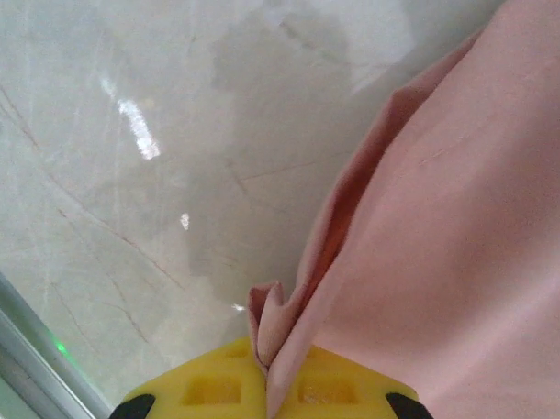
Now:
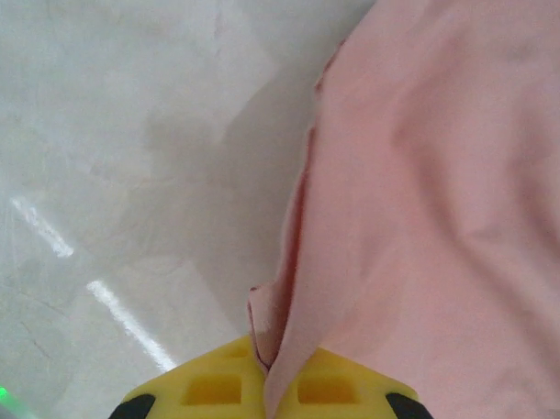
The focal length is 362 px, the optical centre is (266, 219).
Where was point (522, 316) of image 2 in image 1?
out of view
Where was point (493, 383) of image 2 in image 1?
out of view
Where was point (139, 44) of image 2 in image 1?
out of view
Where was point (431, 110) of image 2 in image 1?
out of view
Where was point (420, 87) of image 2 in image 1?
out of view
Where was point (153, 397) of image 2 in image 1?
on the gripper
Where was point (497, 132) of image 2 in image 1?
out of view
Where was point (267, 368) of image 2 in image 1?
on the gripper
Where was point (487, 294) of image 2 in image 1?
out of view
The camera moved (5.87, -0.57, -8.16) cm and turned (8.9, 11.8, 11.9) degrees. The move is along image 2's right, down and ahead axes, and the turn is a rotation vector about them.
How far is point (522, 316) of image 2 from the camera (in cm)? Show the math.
In image 1: out of view, so can't triangulate
Estimated depth ≈ 22.0 cm
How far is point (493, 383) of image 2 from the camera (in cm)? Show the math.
In image 1: out of view, so can't triangulate
Estimated depth ≈ 23.0 cm
